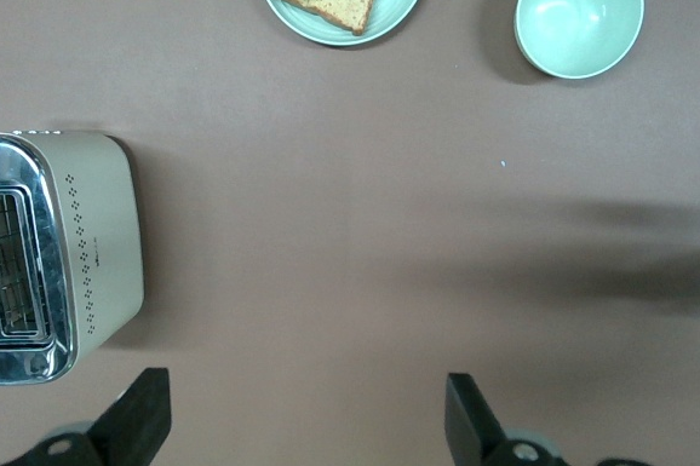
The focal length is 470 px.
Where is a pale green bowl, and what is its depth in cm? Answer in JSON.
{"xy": [579, 13], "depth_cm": 53.8}
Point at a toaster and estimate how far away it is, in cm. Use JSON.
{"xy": [38, 253], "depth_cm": 44.4}
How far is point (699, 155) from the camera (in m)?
0.574
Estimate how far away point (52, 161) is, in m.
0.444
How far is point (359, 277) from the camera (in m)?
0.616
